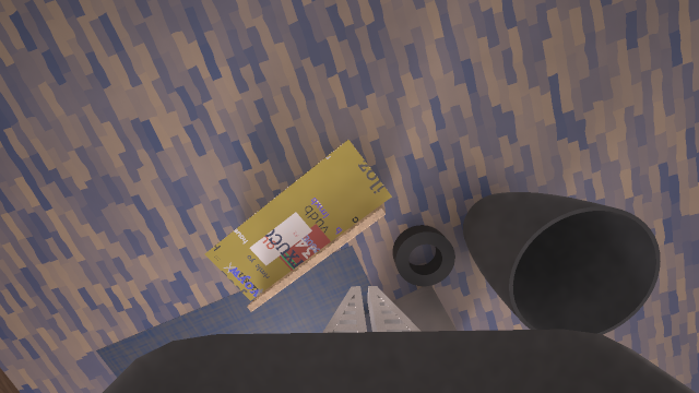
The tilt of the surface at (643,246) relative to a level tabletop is 90 degrees.
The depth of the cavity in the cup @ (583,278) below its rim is 3.6 inches.
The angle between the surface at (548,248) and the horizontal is 78 degrees.
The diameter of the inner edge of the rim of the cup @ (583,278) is 3.5 inches.
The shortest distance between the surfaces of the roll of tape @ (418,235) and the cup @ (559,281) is 0.5 inches.
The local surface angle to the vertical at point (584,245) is 6 degrees.
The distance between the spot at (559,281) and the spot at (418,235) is 4.7 inches.
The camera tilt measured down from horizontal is 77 degrees.
